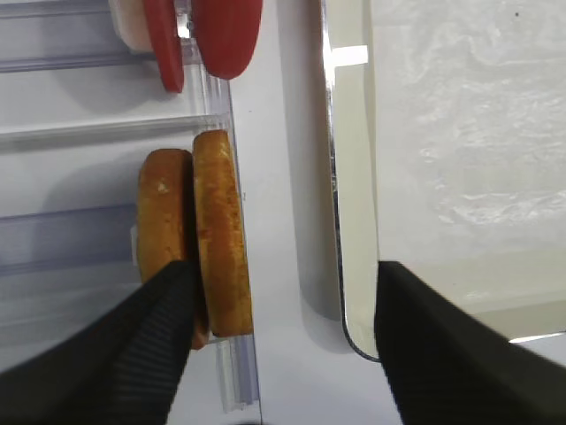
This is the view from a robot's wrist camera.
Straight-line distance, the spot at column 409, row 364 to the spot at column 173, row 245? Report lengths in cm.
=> ~10.3 centimetres
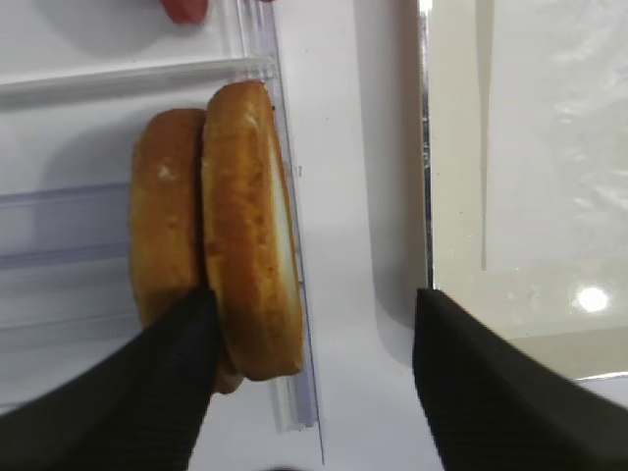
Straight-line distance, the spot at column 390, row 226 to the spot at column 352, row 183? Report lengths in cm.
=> ~2.8 centimetres
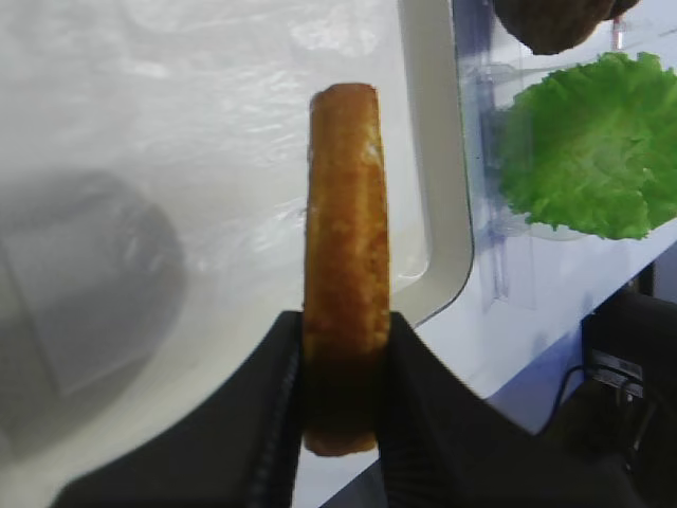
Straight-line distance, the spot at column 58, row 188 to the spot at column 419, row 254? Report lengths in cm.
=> ~20.2 centimetres
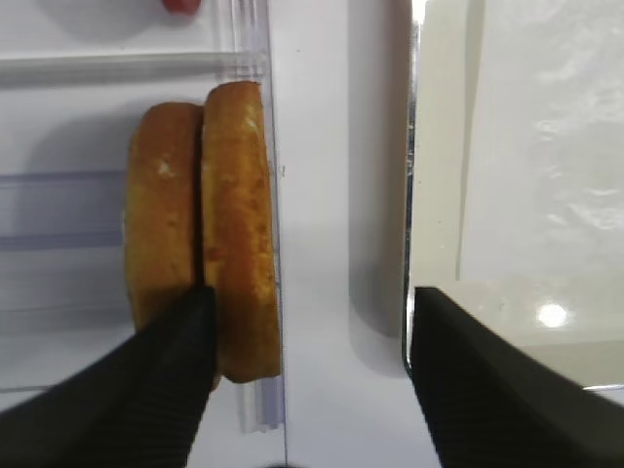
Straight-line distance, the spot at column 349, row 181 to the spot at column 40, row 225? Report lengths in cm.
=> ~14.1 centimetres
